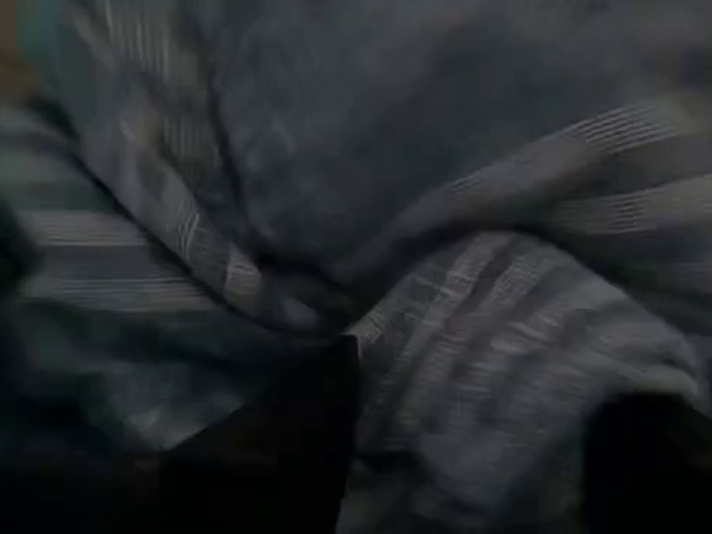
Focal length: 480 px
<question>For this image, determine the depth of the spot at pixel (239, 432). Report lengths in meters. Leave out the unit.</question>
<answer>0.064</answer>
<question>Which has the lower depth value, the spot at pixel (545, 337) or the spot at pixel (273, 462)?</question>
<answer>spot at pixel (273, 462)</answer>
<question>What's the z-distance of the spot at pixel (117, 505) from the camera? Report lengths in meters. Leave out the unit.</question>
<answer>0.037</answer>
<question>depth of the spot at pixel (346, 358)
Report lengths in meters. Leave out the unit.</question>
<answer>0.090</answer>
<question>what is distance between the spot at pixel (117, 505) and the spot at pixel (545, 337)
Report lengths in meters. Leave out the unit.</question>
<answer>0.070</answer>
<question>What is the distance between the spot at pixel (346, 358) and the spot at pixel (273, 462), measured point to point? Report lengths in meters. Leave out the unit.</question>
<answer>0.036</answer>
